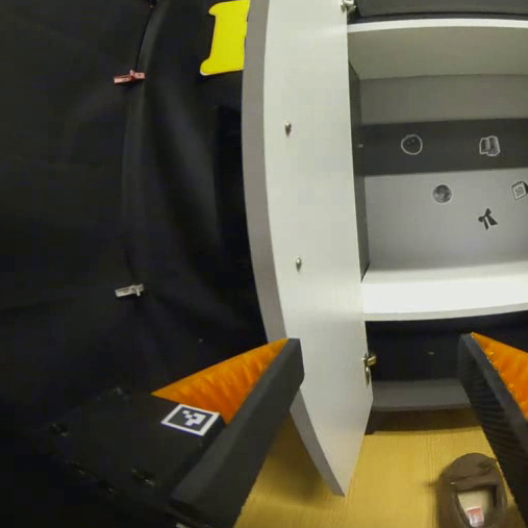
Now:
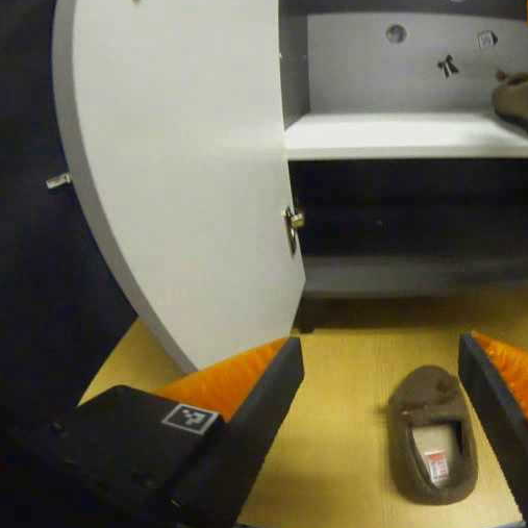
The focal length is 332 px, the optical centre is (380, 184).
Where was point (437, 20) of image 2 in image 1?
[477, 176]
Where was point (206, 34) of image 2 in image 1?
[325, 260]
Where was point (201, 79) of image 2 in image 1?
[325, 293]
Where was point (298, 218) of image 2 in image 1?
[372, 359]
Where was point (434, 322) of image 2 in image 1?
[479, 429]
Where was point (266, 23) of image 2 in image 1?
[349, 219]
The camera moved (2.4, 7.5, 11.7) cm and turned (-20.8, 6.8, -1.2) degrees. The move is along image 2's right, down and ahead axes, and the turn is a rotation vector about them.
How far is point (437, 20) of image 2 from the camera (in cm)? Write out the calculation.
In image 1: (477, 176)
Lens distortion: too large to triangulate
Estimated depth: about 54.3 cm
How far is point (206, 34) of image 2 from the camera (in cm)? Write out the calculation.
In image 1: (325, 260)
Lens distortion: too large to triangulate
Estimated depth: about 16.5 cm
